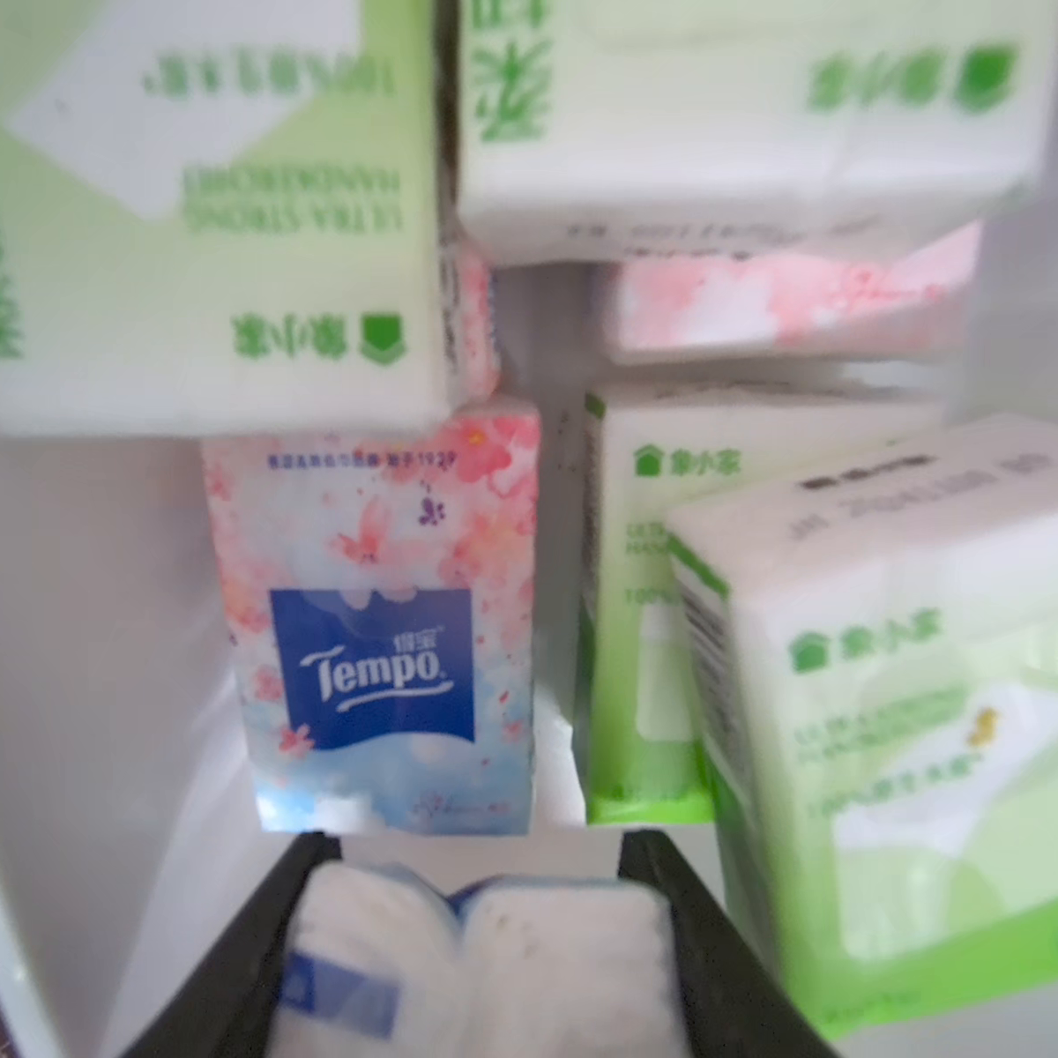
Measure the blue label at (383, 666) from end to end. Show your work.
True size: about 3.2 cm
Edge pixels: (282, 670), (471, 664)
Apparent size = sqrt((471 - 282)^2 + (670 - 664)^2) = 189 px
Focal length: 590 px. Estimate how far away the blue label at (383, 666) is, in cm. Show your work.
Depth = focal length * true size / apparent size = 590 * 3.2 / 189 = 10.0 cm
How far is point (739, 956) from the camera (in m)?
0.066
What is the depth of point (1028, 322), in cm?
9.3
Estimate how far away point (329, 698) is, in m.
0.102
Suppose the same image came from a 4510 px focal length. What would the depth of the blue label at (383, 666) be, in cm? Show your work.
Depth = focal length * true size / apparent size = 4510 * 3.2 / 189 = 76.4 cm
